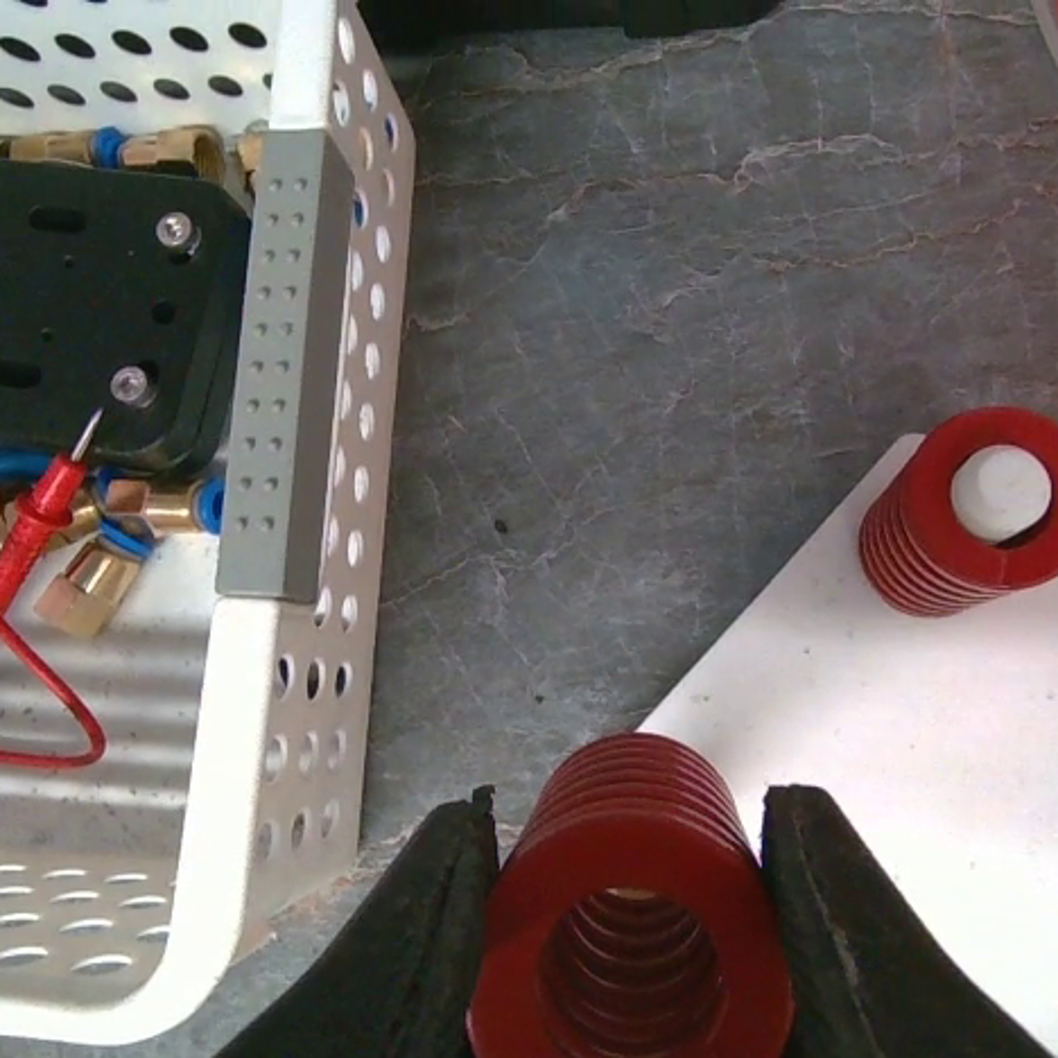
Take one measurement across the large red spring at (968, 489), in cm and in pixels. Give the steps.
Physical size ≈ 2.8 cm
Edge pixels: (946, 424), (1004, 593)
Apparent size = √((1004 − 946)² + (593 − 424)²) = 179 px
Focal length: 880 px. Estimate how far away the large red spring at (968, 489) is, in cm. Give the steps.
Depth = focal length × physical size ÷ apparent size = 880 × 2.8 ÷ 179 = 13.8 cm
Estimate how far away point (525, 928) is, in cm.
8.8
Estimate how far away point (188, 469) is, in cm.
21.2
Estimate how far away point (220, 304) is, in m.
0.206
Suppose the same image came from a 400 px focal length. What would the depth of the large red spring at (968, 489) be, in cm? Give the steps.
Depth = focal length × physical size ÷ apparent size = 400 × 2.8 ÷ 179 = 6.3 cm
